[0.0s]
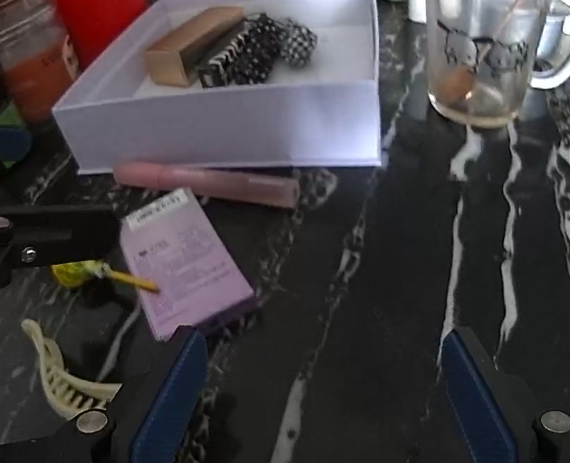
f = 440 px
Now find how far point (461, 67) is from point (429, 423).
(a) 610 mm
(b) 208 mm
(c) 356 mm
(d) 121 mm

b

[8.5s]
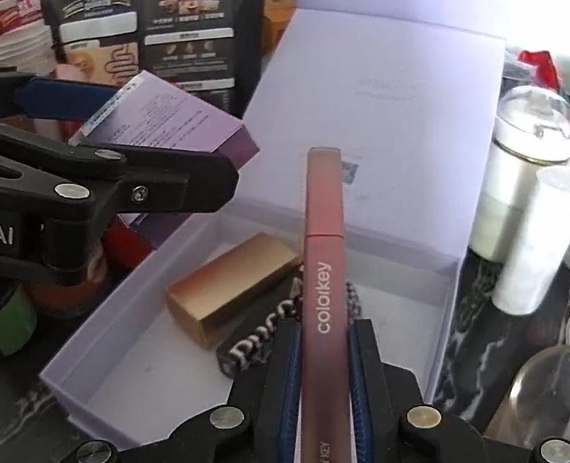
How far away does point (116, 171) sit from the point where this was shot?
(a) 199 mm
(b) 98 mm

b

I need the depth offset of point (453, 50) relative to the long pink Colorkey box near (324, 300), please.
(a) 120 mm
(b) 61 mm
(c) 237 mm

c

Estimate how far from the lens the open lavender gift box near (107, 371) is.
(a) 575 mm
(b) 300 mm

b

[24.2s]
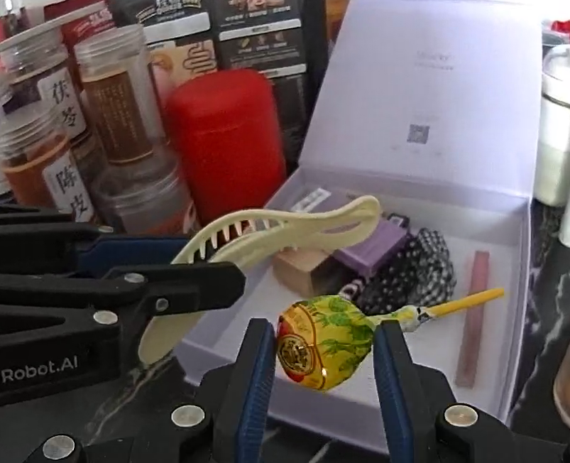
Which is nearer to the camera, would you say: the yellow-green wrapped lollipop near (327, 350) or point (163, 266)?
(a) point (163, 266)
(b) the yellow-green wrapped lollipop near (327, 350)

b

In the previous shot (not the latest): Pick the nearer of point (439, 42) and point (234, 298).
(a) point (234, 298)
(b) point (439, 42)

a

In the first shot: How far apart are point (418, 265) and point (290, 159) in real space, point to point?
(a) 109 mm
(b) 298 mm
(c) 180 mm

a

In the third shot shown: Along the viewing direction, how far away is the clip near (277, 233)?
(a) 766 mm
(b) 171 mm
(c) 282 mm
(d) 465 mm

b

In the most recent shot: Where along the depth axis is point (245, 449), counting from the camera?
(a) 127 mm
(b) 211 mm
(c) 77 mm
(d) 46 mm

c

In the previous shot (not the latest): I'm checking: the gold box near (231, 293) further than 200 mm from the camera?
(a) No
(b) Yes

b

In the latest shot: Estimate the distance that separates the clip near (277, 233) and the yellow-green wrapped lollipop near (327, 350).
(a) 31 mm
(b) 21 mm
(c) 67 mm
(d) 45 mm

c

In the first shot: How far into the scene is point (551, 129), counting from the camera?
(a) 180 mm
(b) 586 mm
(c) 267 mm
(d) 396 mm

c

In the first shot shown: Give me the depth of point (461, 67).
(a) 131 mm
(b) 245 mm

b

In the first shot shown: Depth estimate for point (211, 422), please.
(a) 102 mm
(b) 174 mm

b

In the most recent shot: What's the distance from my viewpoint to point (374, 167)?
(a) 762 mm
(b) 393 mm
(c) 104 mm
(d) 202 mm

b

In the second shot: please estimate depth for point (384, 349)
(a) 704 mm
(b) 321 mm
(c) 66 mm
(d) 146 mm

b

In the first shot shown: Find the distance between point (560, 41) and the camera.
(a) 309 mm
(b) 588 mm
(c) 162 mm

a

